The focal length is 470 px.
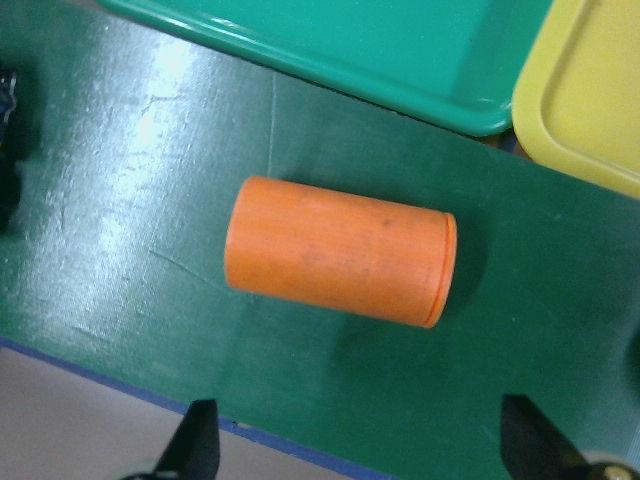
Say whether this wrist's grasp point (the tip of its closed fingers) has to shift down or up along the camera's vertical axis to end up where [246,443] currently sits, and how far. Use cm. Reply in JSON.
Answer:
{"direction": "down", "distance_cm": 6.4}

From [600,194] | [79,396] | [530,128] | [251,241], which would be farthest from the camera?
[79,396]

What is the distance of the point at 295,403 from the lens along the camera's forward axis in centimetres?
20.2

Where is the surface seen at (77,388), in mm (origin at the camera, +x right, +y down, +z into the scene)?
(-148, 90, 281)

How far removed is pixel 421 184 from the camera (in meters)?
0.196

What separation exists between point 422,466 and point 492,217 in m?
0.111

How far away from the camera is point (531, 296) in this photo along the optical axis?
0.645ft

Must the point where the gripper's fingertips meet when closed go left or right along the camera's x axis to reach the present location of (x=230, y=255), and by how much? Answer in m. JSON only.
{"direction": "left", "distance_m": 0.044}

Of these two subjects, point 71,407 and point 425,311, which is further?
point 71,407

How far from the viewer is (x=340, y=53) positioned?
263mm

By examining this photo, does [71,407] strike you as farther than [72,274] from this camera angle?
Yes

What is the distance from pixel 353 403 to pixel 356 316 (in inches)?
1.49

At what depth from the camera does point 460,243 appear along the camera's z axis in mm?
197

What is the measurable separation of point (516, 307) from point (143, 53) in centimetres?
19.2

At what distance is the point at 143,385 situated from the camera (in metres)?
0.204

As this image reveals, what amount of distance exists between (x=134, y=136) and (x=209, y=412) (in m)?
0.125

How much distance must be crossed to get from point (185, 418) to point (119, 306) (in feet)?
0.296

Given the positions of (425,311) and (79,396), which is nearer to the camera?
(425,311)

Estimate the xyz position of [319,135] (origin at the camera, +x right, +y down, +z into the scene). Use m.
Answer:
(-0.001, -0.044, 0.197)

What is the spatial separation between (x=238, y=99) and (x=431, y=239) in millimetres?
101

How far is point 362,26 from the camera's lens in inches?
10.31

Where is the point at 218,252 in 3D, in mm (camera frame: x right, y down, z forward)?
(-45, 5, 201)

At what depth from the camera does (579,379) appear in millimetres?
197

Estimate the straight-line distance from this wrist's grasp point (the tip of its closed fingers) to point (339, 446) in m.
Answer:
0.053

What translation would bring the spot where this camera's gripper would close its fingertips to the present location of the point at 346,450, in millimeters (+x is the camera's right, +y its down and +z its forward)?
(-1, 34, 42)

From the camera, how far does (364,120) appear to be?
19.6 cm

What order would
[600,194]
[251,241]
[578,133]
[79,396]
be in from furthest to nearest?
[79,396] > [578,133] > [600,194] > [251,241]
